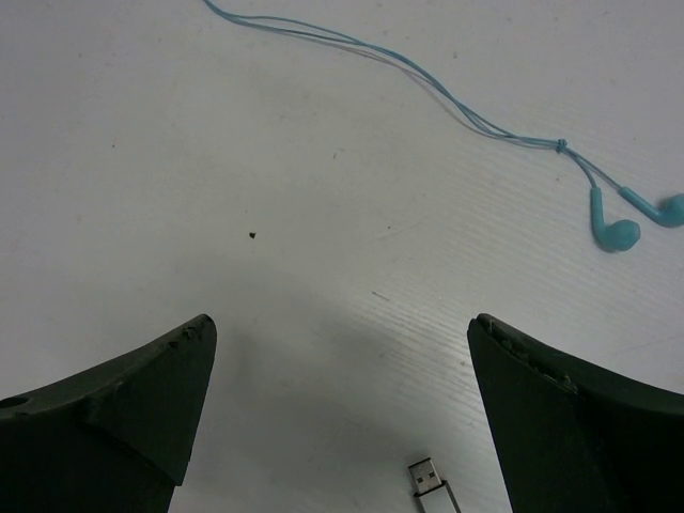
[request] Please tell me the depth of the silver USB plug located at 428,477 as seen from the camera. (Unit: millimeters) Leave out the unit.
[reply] 192
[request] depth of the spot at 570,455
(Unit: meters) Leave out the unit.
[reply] 0.083
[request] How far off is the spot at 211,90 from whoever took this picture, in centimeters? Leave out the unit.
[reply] 25.0
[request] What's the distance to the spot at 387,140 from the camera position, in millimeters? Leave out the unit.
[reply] 235
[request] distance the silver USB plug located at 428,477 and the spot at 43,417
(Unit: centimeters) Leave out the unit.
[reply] 17.1
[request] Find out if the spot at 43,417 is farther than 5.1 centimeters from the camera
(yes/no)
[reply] yes
